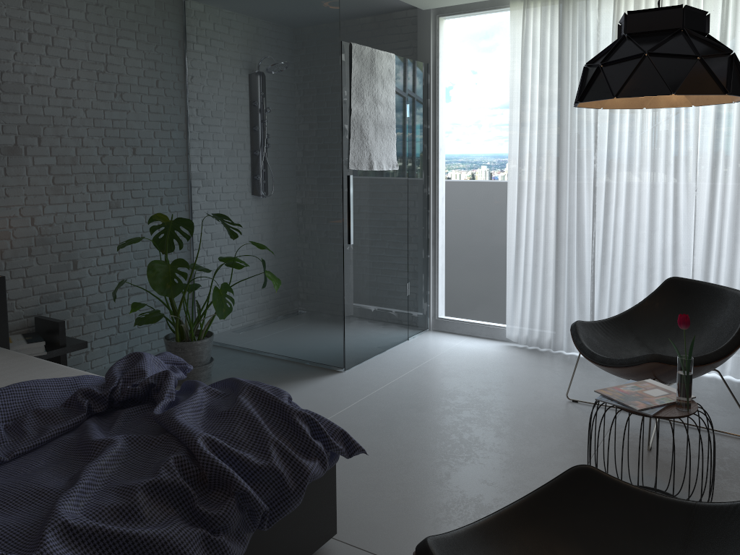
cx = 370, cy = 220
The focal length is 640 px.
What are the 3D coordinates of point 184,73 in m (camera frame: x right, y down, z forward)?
(-1.36, -1.08, 4.70)

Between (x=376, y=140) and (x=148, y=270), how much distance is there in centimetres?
173

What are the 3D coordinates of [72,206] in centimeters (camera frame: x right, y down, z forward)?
(-186, -9, 400)

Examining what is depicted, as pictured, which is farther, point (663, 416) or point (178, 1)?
point (178, 1)

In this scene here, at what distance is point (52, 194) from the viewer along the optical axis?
3.88 meters

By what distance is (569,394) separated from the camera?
12.1 ft

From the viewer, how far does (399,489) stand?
2654mm

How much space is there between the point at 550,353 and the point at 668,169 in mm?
1475

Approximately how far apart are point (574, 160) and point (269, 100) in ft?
6.91

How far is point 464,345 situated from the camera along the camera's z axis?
469 centimetres

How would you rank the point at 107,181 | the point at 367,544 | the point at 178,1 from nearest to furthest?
the point at 367,544 < the point at 107,181 < the point at 178,1

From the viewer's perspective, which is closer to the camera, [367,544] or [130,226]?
[367,544]

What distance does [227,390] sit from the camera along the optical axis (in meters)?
2.17

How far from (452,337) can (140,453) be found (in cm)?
340

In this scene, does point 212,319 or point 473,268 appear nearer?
point 212,319

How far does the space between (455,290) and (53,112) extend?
3.10m

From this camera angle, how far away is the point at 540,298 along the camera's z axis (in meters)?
4.57

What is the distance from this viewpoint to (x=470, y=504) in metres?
2.53

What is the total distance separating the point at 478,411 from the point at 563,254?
148 cm

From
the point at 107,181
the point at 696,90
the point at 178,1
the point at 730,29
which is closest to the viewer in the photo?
the point at 696,90

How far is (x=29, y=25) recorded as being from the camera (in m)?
3.72

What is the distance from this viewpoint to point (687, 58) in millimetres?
2096

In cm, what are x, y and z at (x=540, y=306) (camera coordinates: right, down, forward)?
(122, 62, 457)
